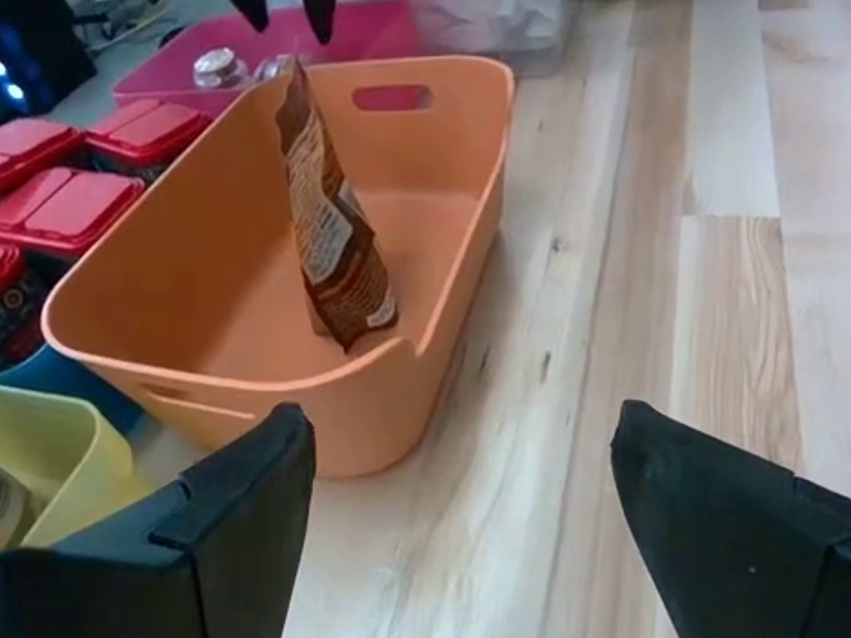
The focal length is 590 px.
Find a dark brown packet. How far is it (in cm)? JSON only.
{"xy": [330, 215], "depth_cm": 25.0}
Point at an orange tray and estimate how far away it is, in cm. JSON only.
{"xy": [439, 124], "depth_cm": 31.2}
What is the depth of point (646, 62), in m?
0.438
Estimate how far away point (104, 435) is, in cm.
20.3
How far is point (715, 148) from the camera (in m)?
0.353
